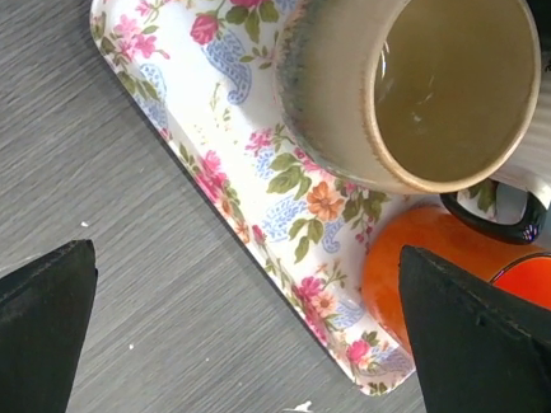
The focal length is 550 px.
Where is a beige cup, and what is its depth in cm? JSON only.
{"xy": [410, 60], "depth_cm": 24.7}
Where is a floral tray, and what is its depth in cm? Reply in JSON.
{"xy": [192, 5], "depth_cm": 24.5}
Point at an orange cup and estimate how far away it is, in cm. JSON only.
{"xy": [530, 272], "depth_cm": 26.4}
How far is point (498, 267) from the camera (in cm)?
25.5
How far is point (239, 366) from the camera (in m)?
0.32
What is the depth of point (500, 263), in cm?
25.6
